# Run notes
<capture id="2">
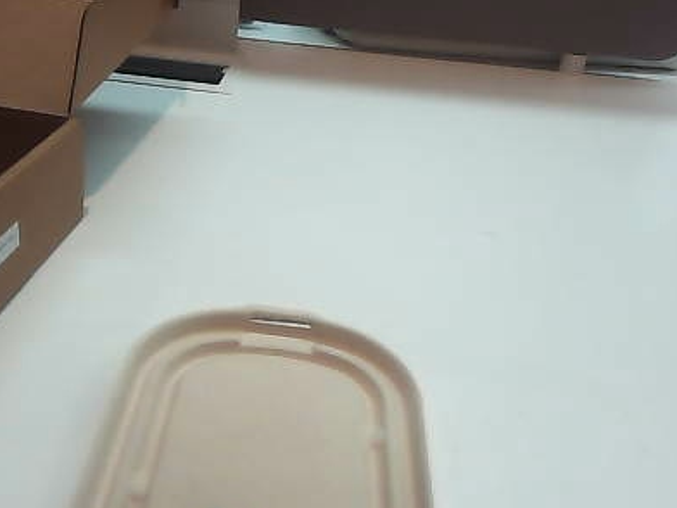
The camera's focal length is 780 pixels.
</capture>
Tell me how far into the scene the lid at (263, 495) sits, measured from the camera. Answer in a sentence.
The lid at (263, 495) appears at a camera distance of 28.9 centimeters.
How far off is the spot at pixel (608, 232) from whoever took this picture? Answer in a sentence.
The photo places the spot at pixel (608, 232) at a depth of 49.6 centimeters.
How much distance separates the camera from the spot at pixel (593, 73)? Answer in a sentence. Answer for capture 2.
The range from the camera to the spot at pixel (593, 73) is 77.6 centimeters.
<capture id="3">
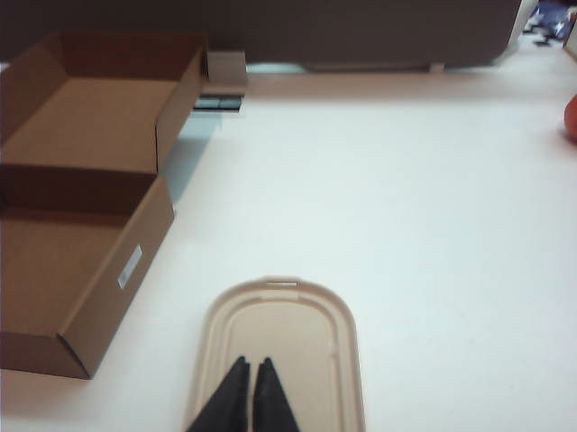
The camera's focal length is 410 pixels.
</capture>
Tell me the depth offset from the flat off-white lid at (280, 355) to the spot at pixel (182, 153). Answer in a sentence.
Seen from the camera, the spot at pixel (182, 153) lies further off than the flat off-white lid at (280, 355) by about 21.9 centimeters.
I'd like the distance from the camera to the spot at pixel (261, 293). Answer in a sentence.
Seen from the camera, the spot at pixel (261, 293) lies at a depth of 36.1 centimeters.
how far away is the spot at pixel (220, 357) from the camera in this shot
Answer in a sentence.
The photo places the spot at pixel (220, 357) at a depth of 32.2 centimeters.
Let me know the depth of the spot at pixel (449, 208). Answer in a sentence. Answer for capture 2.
From the lens, the spot at pixel (449, 208) is about 50.3 centimeters away.
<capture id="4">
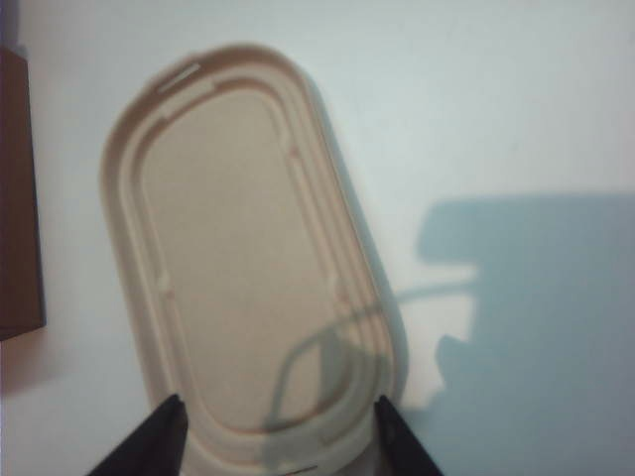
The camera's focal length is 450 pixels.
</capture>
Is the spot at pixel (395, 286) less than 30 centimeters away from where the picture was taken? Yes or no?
yes
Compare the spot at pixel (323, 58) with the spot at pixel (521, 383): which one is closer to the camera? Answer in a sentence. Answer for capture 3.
Comparing the spot at pixel (323, 58) with the spot at pixel (521, 383), the nearer to the camera is the spot at pixel (521, 383).
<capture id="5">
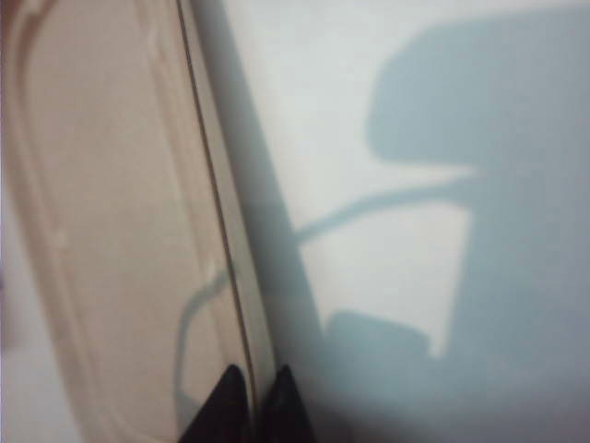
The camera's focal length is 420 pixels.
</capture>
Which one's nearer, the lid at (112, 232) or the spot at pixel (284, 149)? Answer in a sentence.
Of the two, the lid at (112, 232) and the spot at pixel (284, 149), the one nearest the camera is the spot at pixel (284, 149).
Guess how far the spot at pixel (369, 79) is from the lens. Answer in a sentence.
The z-distance from the camera to the spot at pixel (369, 79) is 9.8 centimeters.
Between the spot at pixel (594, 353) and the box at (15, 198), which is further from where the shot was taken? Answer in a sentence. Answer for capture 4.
Of the box at (15, 198) and the spot at pixel (594, 353), the more distant from the viewpoint is the box at (15, 198).
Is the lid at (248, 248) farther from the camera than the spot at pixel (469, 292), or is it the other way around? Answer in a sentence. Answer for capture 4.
Of the pair the lid at (248, 248) and the spot at pixel (469, 292), the one farther out is the lid at (248, 248).
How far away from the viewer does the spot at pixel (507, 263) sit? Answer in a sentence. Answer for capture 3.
Relative to the camera, the spot at pixel (507, 263) sits at a depth of 39.1 centimeters.
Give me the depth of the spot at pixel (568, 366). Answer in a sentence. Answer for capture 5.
From the lens, the spot at pixel (568, 366) is about 8.3 centimeters away.
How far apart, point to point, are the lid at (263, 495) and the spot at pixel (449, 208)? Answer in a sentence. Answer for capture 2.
Measured point to point, the lid at (263, 495) and the spot at pixel (449, 208) are 26.3 centimeters apart.
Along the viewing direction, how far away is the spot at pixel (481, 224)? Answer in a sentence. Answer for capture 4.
Looking through the camera, the spot at pixel (481, 224) is about 16.6 centimeters away.
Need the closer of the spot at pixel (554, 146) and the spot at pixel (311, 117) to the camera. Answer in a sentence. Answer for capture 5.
Of the two, the spot at pixel (554, 146) and the spot at pixel (311, 117), the one nearest the camera is the spot at pixel (554, 146).
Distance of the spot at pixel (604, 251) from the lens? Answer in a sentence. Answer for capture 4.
The photo places the spot at pixel (604, 251) at a depth of 14.8 centimeters.
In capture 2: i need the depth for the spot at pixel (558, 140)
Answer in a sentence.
The camera sees the spot at pixel (558, 140) at a depth of 61.6 centimeters.
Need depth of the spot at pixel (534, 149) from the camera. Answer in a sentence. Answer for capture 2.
Looking through the camera, the spot at pixel (534, 149) is about 59.8 centimeters away.
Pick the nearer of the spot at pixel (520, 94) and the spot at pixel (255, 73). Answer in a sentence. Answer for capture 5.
When the spot at pixel (520, 94) and the spot at pixel (255, 73) are compared by distance to the camera, the closer is the spot at pixel (520, 94).
